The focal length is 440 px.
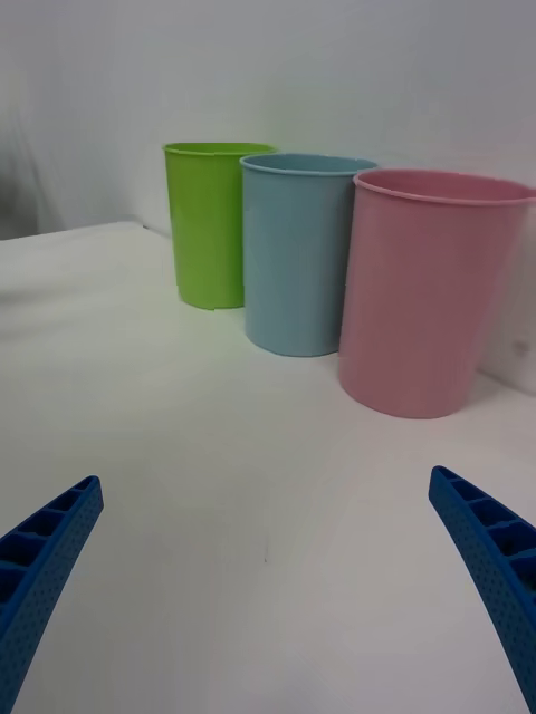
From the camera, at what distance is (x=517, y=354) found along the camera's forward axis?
50.5 cm

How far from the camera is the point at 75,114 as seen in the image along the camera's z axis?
114.1cm

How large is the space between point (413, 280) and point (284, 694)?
0.316 meters

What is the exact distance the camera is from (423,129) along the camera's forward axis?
49.8 centimetres

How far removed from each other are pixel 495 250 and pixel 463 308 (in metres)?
0.054

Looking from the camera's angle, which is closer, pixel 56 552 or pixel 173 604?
pixel 56 552

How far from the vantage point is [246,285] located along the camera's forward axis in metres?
0.572

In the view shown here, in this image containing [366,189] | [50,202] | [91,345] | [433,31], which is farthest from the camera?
[50,202]

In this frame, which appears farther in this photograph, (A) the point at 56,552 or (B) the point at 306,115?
(B) the point at 306,115

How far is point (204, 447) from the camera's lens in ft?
1.355

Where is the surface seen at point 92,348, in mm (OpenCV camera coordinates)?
(-221, -15, 565)

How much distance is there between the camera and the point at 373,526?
34.1cm

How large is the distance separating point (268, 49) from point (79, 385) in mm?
535

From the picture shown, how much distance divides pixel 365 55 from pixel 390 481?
0.491 meters

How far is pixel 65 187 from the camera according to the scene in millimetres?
1372

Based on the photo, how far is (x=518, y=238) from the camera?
37.6 cm

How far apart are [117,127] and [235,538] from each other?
1.005m

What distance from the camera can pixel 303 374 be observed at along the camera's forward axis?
526 millimetres

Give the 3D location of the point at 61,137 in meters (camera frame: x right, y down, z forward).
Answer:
(-0.585, -0.648, 1.261)

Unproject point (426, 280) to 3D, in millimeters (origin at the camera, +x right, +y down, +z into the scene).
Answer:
(140, -69, 378)

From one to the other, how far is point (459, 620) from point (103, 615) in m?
0.228

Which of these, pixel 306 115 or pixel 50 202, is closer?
pixel 306 115

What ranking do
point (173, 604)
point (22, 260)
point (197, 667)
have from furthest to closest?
1. point (22, 260)
2. point (173, 604)
3. point (197, 667)
